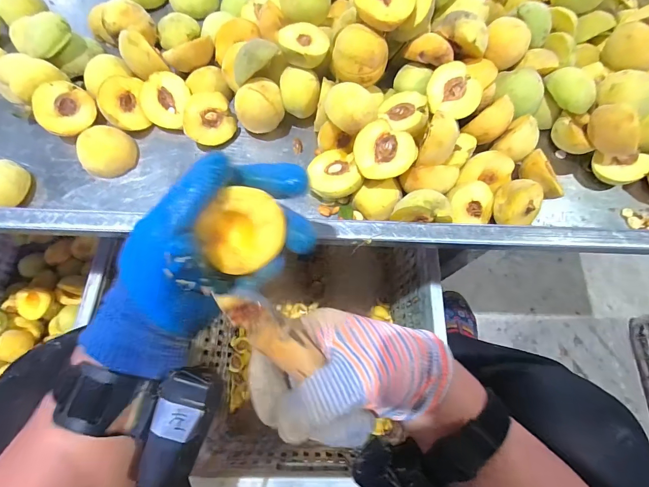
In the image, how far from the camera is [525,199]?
1.176 feet

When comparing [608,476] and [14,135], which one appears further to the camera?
[14,135]

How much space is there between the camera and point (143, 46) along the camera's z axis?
0.399 m

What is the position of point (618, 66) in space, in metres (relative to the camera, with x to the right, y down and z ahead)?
(0.359, -0.215, 0.428)

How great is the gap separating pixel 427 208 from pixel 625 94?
285 millimetres

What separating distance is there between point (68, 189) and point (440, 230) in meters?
0.407

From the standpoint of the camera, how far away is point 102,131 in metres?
0.383

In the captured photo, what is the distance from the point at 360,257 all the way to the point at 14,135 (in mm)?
555

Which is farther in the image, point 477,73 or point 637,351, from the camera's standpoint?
point 637,351

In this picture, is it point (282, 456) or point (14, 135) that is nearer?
point (14, 135)

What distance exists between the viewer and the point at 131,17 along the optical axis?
42.6cm

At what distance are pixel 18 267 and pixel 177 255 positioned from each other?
0.782 metres

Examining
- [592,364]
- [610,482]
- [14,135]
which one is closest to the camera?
[610,482]

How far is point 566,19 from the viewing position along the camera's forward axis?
0.451 metres

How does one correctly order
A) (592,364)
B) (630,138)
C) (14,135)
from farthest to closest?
1. (592,364)
2. (14,135)
3. (630,138)

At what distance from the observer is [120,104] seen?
397 millimetres

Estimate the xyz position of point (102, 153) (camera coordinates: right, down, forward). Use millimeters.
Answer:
(-241, -98, 381)

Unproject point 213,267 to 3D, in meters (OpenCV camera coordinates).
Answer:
(-0.074, 0.016, 0.234)

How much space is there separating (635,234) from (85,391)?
0.494 meters

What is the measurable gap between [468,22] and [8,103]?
0.544m

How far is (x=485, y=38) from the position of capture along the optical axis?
387mm

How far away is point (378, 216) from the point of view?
0.376m

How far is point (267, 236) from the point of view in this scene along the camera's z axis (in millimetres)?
230
